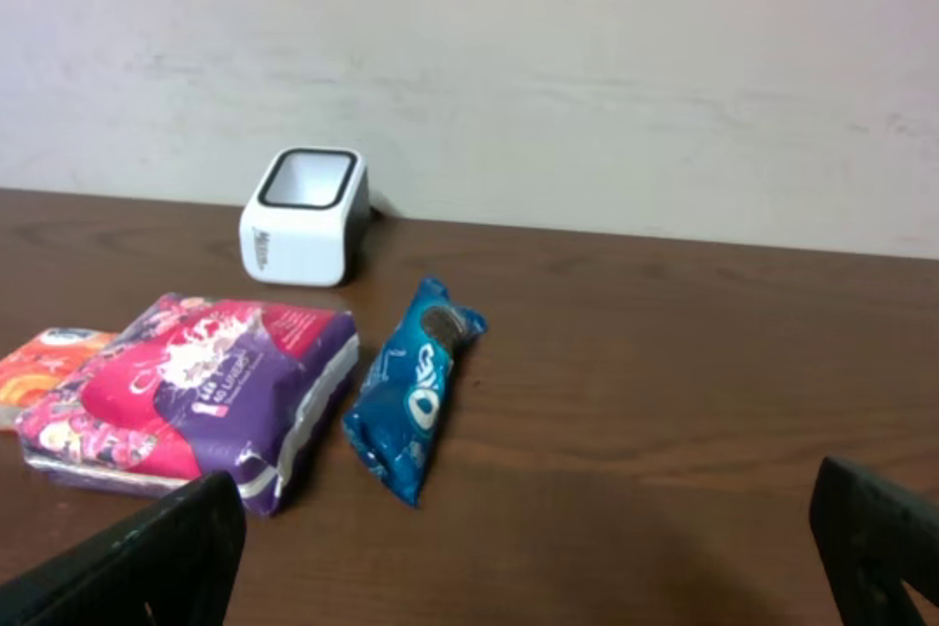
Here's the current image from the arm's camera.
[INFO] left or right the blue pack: left
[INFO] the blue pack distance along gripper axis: 17.7 cm
